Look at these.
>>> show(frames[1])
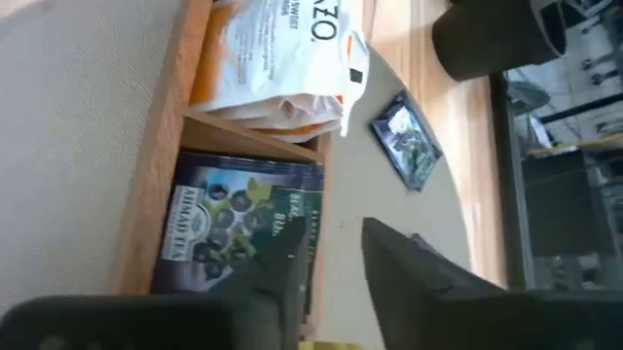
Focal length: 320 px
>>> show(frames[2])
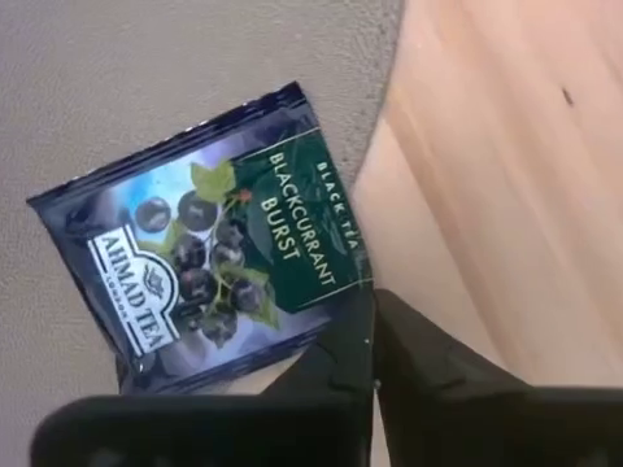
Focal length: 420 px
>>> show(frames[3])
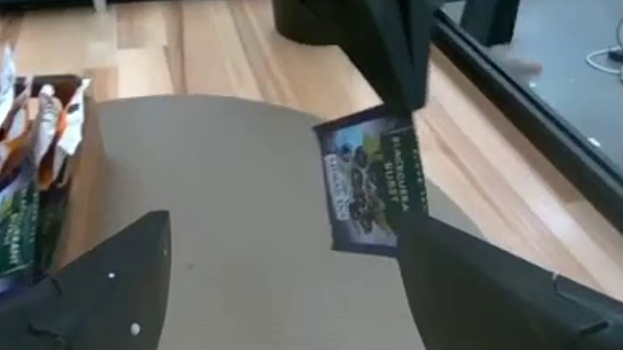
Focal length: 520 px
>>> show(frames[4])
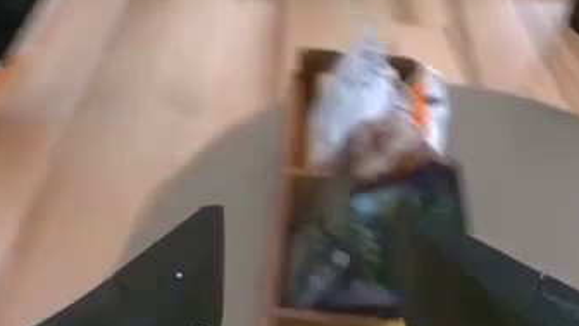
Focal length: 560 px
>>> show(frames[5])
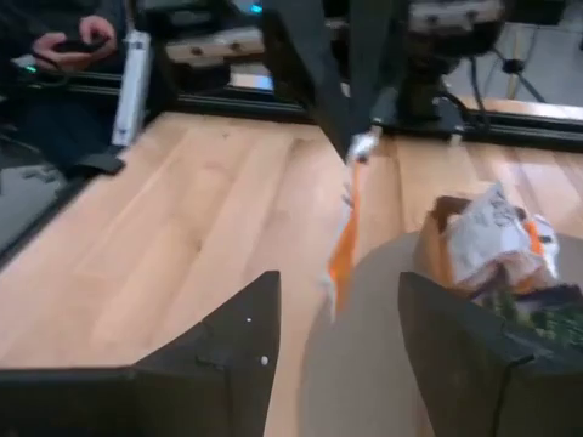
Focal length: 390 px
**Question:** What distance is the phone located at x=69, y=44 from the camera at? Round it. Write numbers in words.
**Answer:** sixty-two centimetres

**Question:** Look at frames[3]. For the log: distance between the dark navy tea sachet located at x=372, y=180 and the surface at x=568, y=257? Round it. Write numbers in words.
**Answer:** seventeen centimetres

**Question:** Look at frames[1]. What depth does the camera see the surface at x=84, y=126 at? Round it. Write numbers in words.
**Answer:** fourteen centimetres

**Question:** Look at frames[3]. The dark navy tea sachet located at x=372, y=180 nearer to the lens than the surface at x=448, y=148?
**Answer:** yes

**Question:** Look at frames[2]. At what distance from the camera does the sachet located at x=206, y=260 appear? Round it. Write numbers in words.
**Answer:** ten centimetres

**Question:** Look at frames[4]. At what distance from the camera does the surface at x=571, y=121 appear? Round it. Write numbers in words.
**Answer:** thirty-nine centimetres

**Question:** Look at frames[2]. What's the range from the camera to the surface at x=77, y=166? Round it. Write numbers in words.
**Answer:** eleven centimetres

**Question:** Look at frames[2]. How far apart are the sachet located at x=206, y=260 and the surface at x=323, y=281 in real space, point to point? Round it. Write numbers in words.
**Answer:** three centimetres

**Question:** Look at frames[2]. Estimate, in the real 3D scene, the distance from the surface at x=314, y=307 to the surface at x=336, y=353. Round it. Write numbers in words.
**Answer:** three centimetres

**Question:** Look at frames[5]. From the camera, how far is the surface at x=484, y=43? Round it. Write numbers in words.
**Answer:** twenty-one centimetres

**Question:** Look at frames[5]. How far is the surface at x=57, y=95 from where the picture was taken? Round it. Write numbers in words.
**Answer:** sixty centimetres

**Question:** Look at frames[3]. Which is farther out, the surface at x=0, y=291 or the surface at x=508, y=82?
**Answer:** the surface at x=508, y=82

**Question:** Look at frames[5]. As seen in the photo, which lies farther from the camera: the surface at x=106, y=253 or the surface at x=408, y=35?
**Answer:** the surface at x=106, y=253

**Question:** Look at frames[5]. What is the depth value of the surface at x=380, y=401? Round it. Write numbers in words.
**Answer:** twenty-five centimetres

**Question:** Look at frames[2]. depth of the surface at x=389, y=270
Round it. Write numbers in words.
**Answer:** ten centimetres

